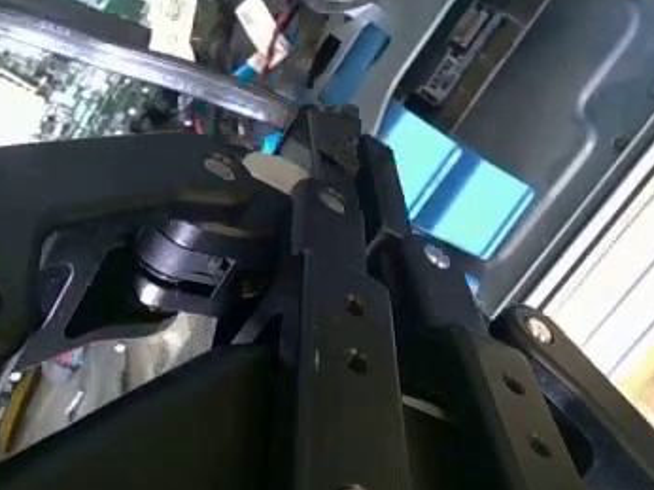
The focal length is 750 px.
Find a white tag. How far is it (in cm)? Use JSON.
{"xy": [169, 4], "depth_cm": 29.5}
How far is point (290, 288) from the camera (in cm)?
9.4
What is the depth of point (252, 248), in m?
0.108
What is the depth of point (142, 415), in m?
0.073
